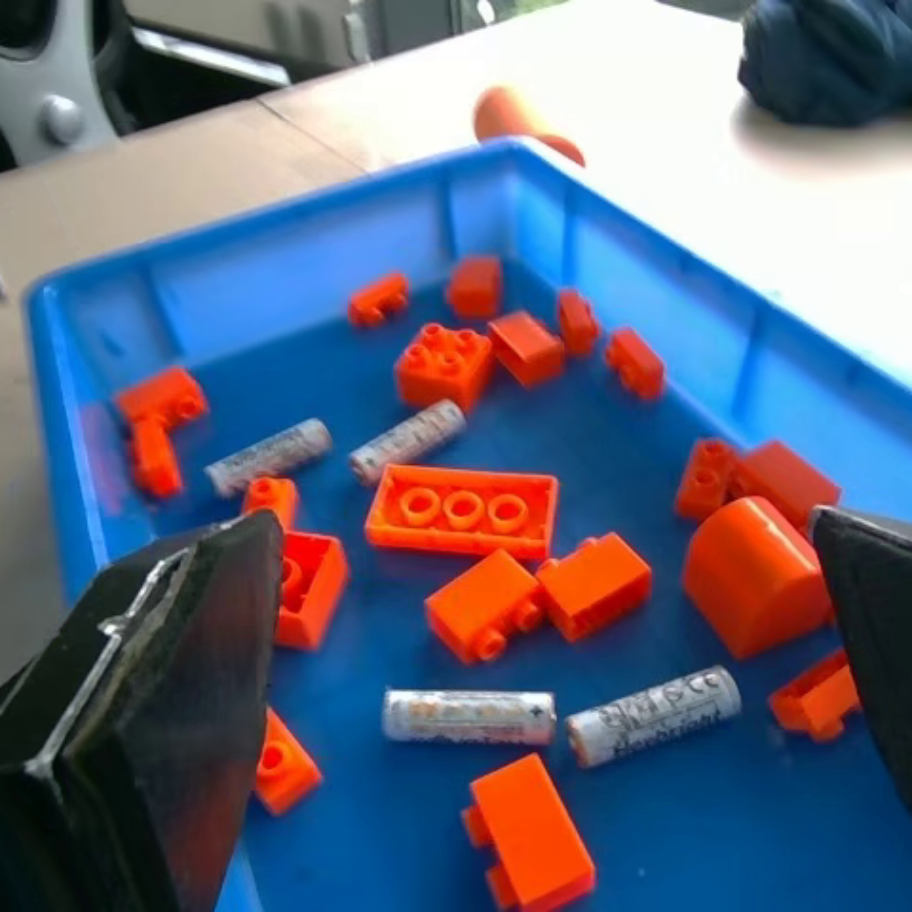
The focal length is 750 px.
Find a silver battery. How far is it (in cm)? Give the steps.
Location: (441, 418)
Endpoints: (355, 472), (460, 410)
Span in the image = √((460 - 355)² + (472 - 410)²) = 122 px
True span ≈ 4.7 cm
Distance from the camera = focal length · true span / span in the image = 750 · 4.7 / 122 = 28.9 cm
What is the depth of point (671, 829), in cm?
18.5
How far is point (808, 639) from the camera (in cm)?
21.9
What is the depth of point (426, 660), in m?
0.226
